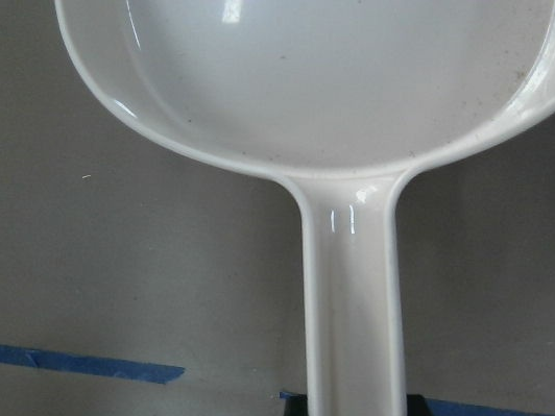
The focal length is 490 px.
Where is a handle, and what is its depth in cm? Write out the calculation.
Location: (356, 393)
Edges: (306, 341), (400, 337)
Span in the image = √((400 - 306)² + (341 - 337)²) = 94 px
True span ≈ 3.0 cm
Depth = focal length · true span / span in the image = 490 · 3.0 / 94 = 15.6 cm
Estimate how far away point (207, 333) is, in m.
0.26
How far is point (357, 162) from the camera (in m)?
0.21
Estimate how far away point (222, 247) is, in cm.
25.3
